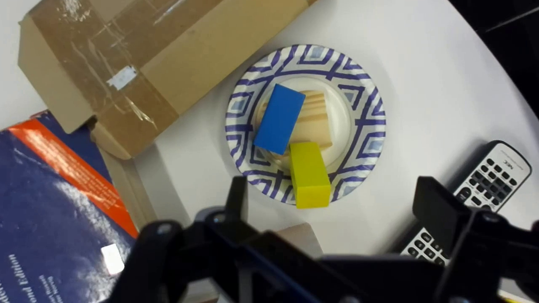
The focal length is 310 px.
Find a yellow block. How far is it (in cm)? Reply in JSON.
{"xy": [310, 168], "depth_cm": 27.6}
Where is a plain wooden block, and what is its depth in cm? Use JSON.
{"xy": [314, 121], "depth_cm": 31.0}
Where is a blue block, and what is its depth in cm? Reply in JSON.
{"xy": [280, 119], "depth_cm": 28.0}
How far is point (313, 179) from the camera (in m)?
0.27
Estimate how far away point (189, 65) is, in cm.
24.3
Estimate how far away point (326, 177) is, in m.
0.27
